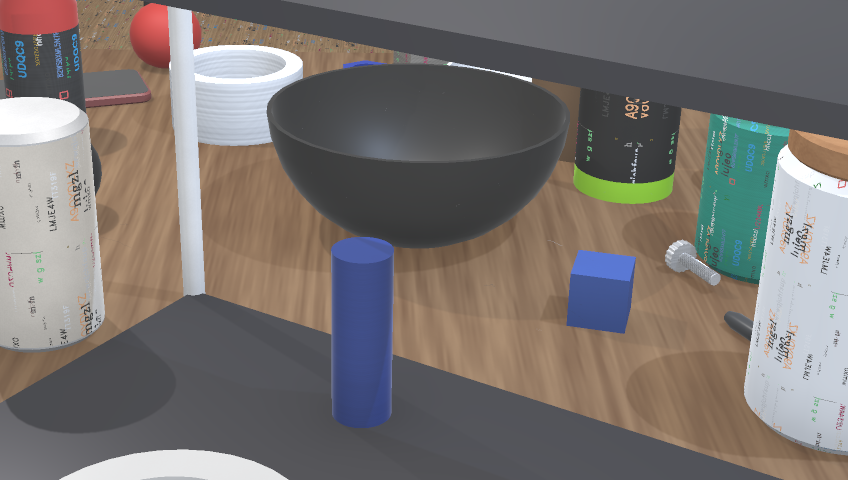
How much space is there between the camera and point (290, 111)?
869 millimetres

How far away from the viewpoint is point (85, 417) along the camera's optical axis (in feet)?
2.071

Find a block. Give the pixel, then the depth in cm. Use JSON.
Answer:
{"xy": [600, 291], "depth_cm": 72.7}

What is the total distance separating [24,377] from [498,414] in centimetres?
24.2

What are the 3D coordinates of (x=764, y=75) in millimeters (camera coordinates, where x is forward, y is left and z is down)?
(235, -61, -29)

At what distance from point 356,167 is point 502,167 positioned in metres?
0.084

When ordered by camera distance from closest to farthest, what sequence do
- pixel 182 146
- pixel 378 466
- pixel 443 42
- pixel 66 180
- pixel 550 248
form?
pixel 443 42 → pixel 378 466 → pixel 66 180 → pixel 182 146 → pixel 550 248

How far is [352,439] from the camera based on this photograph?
620 millimetres

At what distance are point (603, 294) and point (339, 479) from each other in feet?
0.682

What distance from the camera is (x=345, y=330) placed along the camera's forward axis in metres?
0.609

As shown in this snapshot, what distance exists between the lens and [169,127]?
1017mm

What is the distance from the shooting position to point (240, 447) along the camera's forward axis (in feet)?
2.006

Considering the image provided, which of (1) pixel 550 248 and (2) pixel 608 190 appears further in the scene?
(2) pixel 608 190

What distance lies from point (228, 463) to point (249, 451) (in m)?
0.094

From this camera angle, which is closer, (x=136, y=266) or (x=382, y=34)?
(x=382, y=34)

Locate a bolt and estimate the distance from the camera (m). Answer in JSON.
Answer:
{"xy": [687, 260], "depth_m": 0.795}

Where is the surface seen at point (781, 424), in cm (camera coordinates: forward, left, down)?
(63.3, -17.1, 8.8)

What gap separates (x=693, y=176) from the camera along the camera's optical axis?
3.124 feet

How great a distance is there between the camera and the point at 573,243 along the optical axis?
33.13 inches
